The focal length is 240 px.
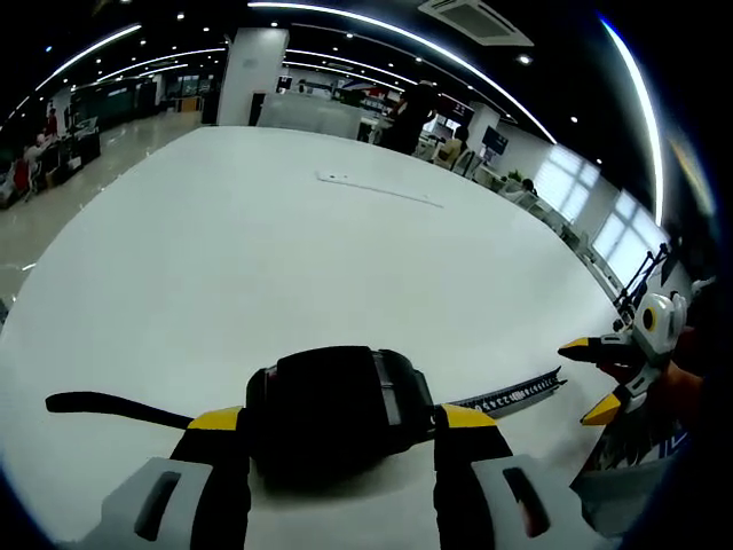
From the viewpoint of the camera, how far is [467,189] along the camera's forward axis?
765mm

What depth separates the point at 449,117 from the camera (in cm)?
344.4

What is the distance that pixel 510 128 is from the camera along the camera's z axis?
4.44m

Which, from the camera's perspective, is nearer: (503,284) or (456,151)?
(503,284)

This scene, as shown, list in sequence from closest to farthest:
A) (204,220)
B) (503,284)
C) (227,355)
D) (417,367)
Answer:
(227,355), (417,367), (204,220), (503,284)

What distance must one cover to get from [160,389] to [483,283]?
380mm

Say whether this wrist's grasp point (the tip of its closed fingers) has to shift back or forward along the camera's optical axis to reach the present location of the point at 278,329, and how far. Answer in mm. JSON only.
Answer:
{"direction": "forward", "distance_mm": 63}

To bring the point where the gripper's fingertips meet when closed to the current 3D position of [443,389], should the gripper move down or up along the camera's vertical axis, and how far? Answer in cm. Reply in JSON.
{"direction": "down", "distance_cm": 2.2}

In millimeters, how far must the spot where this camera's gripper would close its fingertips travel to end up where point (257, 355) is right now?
83

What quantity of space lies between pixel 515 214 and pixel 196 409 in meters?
1.12

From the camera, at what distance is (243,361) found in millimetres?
151

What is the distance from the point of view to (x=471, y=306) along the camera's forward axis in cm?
26.4

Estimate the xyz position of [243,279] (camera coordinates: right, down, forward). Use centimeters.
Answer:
(-9.7, -1.1, 20.3)

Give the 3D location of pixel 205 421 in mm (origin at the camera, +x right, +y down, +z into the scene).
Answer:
(-61, 54, 76)

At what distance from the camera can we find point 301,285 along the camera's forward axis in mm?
216

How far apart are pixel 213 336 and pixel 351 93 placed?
581.5cm

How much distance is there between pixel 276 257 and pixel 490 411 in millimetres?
250

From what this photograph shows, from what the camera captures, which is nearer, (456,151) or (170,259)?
(170,259)

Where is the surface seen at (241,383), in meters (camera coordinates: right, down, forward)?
(-0.073, 0.061, 0.140)

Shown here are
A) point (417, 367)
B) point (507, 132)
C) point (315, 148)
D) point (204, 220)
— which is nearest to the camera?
point (417, 367)

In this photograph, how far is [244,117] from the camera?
10.855ft

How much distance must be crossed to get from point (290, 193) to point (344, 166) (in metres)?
0.23

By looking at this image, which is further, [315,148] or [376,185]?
[315,148]

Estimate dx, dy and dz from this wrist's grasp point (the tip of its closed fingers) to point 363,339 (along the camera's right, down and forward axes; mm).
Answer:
(6, -19, 77)

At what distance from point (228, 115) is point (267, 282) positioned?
4.85 m

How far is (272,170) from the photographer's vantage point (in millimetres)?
396

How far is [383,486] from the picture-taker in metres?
0.11
